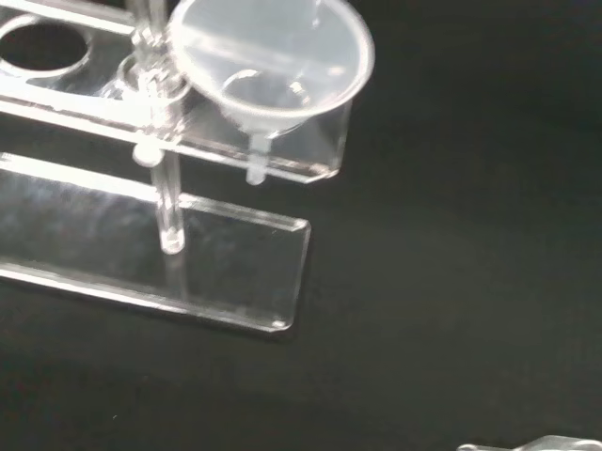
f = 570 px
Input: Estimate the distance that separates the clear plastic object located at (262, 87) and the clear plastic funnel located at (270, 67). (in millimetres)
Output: 12 millimetres.
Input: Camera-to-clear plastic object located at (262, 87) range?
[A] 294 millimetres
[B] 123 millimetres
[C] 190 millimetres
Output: [A]
